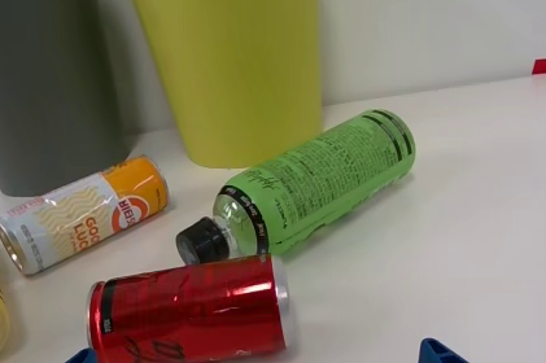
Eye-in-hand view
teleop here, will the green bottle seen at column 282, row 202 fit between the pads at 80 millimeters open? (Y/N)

Y

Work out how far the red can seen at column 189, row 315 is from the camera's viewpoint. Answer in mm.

257 millimeters

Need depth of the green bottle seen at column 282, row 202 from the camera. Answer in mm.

334 millimeters

